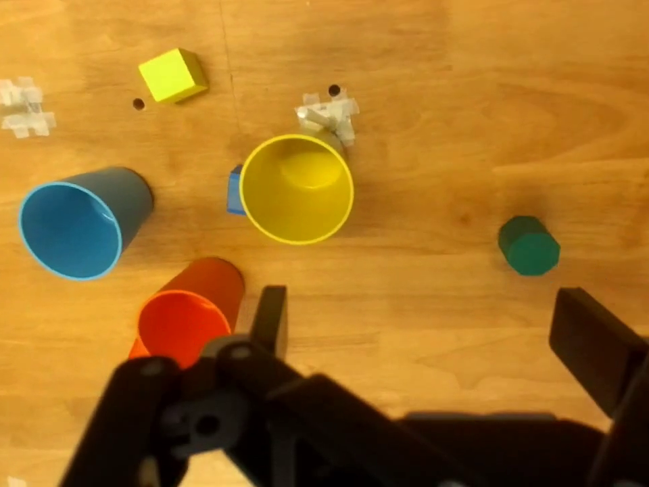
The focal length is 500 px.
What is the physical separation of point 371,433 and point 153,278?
1.389 feet

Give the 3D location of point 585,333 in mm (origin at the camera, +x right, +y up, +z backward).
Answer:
(74, -26, -141)

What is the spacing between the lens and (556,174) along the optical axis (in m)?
0.394

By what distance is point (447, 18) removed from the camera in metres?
0.357

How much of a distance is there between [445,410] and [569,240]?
0.209 metres

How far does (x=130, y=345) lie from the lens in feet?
1.658

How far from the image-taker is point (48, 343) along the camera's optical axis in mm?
515

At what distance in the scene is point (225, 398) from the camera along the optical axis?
111mm

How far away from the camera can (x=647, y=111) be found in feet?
1.208

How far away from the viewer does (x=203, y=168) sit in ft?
1.382

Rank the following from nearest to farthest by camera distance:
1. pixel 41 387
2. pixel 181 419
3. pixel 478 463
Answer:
pixel 478 463
pixel 181 419
pixel 41 387

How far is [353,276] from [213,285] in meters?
0.125

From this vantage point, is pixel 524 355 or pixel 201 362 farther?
pixel 524 355

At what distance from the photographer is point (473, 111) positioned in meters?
0.381

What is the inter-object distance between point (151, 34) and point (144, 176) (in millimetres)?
115

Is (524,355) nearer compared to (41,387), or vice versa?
(524,355)

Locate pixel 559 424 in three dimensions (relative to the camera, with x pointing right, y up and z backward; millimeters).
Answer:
(45, -35, -95)
